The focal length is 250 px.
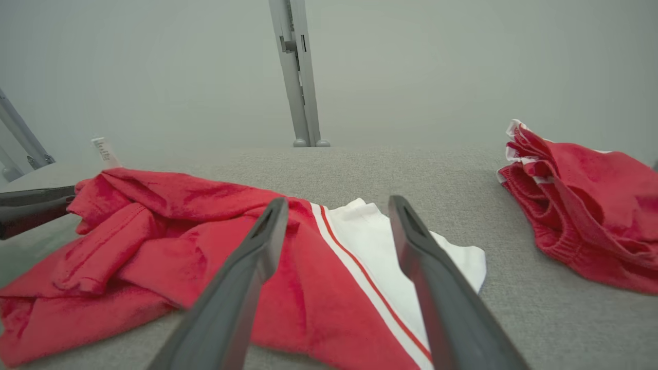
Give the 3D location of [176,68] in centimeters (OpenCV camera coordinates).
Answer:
(-40.9, -31.6, 67.6)

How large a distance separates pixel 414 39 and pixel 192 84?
0.586m

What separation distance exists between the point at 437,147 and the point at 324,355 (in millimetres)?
332

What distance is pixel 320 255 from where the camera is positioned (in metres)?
0.159

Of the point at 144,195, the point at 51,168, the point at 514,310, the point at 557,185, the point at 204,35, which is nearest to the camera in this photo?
the point at 514,310

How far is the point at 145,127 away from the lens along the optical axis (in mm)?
803

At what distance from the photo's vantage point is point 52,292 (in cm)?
18.5

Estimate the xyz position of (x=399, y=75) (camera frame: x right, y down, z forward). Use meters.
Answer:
(0.168, -0.255, 0.590)

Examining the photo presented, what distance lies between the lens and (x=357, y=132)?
69.2cm

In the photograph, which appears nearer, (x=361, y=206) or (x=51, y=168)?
(x=361, y=206)

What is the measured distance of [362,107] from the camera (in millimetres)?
649

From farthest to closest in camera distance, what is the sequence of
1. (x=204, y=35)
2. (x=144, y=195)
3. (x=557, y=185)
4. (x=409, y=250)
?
(x=204, y=35)
(x=144, y=195)
(x=557, y=185)
(x=409, y=250)

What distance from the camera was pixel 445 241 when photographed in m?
0.216

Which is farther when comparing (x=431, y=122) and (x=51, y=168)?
(x=431, y=122)

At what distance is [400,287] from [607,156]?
237mm

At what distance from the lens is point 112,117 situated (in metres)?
0.797

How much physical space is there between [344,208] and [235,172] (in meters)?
0.183

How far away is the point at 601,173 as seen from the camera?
0.705ft

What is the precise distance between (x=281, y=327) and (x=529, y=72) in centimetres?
69.9

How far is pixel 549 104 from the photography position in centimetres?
57.1

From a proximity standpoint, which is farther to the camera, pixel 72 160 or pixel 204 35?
pixel 204 35

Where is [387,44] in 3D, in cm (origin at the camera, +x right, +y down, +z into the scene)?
(13.4, -31.0, 55.7)

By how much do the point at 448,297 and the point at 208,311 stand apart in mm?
60
